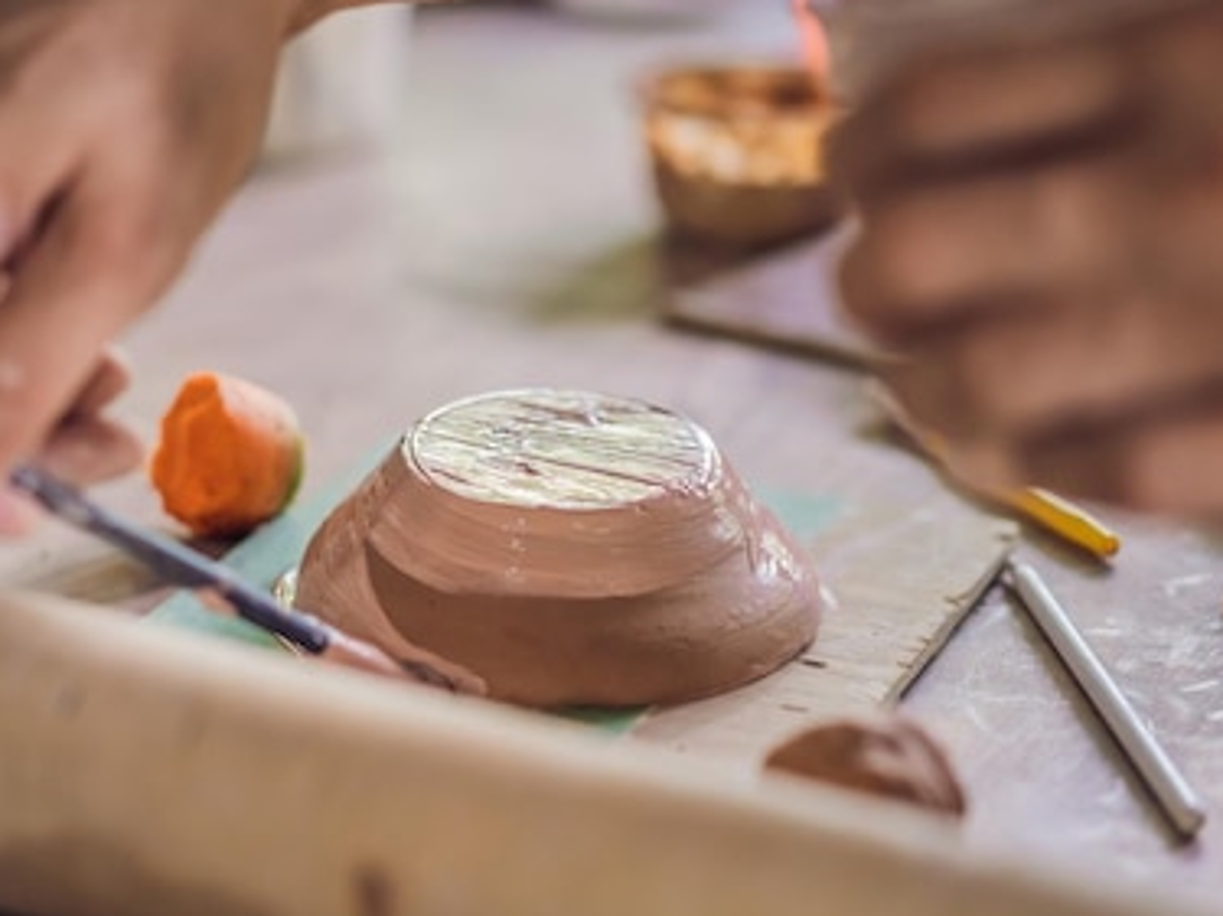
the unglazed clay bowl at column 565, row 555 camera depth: 0.88 m
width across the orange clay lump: 0.04 m
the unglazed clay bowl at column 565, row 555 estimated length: 0.12 m
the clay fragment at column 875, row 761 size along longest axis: 0.04 m
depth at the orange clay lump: 0.98 m
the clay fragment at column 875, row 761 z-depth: 0.78 m
